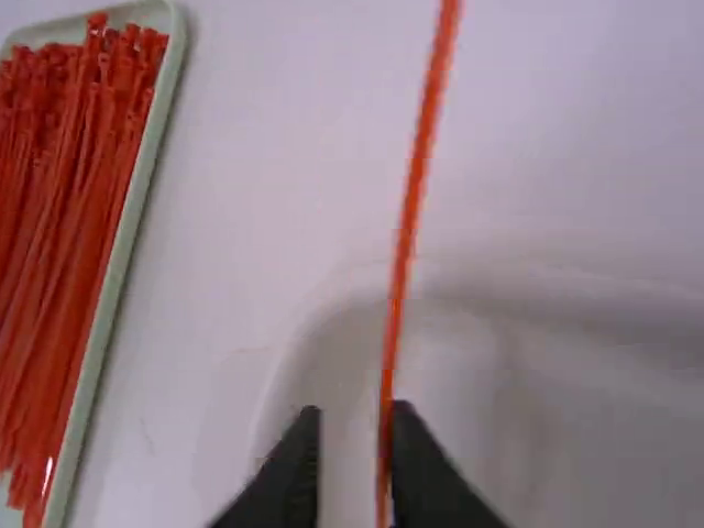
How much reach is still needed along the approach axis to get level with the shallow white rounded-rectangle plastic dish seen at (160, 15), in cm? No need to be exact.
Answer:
25
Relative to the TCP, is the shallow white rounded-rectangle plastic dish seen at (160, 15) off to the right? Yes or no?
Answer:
No.
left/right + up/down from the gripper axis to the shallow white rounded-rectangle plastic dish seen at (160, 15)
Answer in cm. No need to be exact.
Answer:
13 to the left, 10 up
